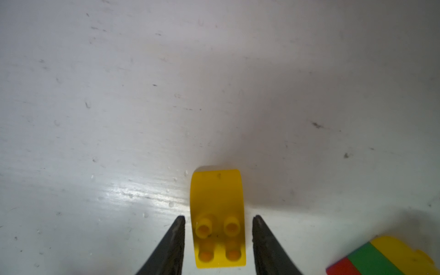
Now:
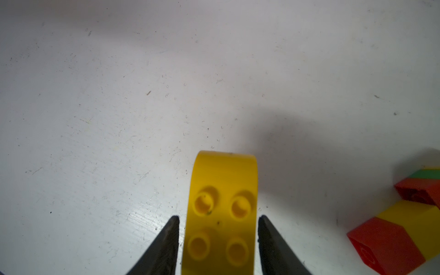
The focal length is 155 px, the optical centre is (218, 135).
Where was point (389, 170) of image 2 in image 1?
[322, 250]
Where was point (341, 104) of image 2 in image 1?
[249, 153]
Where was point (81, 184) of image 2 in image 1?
out of view
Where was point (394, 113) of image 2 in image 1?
[346, 155]
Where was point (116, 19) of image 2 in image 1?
out of view
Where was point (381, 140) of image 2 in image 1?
[316, 207]
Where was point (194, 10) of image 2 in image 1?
out of view
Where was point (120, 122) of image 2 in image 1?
out of view
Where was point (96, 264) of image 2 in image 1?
out of view
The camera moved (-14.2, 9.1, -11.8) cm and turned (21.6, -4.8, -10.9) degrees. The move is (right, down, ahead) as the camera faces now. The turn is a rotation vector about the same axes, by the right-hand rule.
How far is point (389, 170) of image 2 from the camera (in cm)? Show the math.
In image 1: (322, 250)
Lens distortion: small, but non-square pixels can throw off triangulation
Estimated depth ≈ 18.9 cm
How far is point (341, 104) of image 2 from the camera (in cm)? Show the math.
In image 1: (249, 153)
Lens distortion: small
Corrected for the turn = (249, 153) rotated by (-21.6, 4.8, 10.9) degrees = (257, 227)
Disparity in y = 227 - 104 = 123 px
Pixels from centre = 227 - 135 = 92 px
Depth = (focal length * move down - pixels from centre * move ahead) / disparity = (155 * 9.1 - 92 * (-11.8)) / 123 = (1410.5 - (-1085.6)) / 123 = 2496.1 / 123 = 20.3 cm
